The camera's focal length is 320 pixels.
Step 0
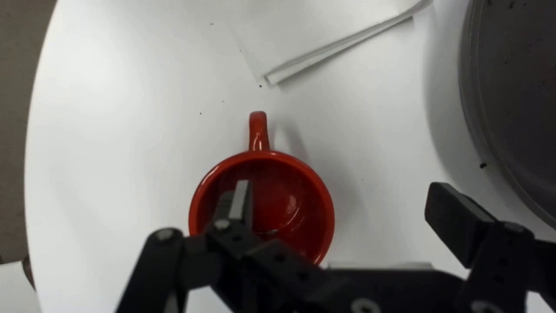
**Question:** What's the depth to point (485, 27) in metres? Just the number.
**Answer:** 0.261

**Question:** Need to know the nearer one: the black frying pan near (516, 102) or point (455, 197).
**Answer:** point (455, 197)

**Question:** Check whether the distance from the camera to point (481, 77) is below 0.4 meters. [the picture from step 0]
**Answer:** yes

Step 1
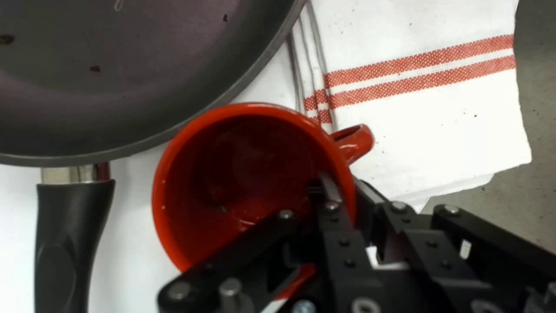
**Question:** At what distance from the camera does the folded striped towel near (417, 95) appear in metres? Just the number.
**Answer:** 0.225

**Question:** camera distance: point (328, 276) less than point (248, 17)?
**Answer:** yes

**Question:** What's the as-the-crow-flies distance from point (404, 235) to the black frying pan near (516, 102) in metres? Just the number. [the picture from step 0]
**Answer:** 0.148

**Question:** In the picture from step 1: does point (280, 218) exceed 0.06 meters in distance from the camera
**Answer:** yes

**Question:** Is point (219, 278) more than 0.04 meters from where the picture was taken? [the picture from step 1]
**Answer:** yes

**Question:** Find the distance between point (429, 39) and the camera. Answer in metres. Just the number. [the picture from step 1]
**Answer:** 0.223

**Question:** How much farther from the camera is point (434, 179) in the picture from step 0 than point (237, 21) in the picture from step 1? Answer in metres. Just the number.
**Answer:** 0.057

